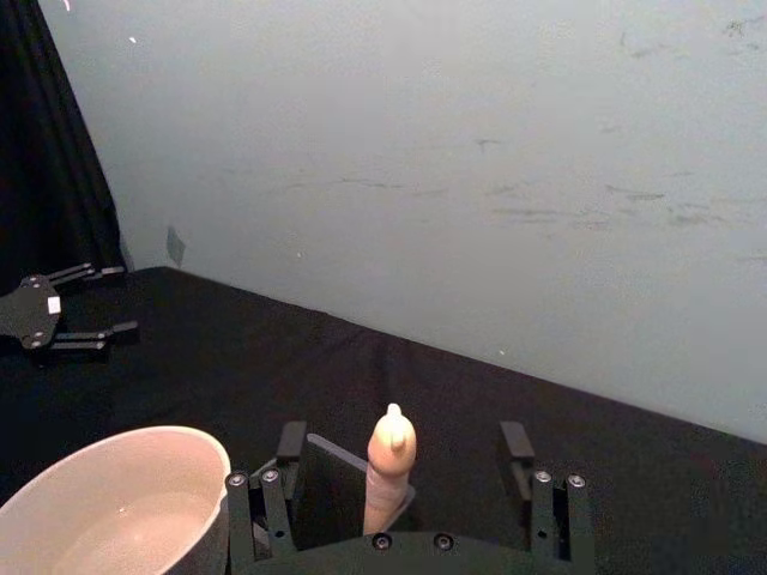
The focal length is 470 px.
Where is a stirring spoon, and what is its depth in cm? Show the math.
Pixel: (391, 470)
Endpoints: (367, 467), (409, 471)
Apparent size = √((409 - 367)² + (471 - 467)²) = 42 px
Physical size ≈ 1.5 cm
Distance from the camera = focal length × physical size / apparent size = 470 × 1.5 / 42 = 16.8 cm
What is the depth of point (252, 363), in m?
0.522
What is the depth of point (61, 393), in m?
0.502
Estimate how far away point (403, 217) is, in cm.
49.1
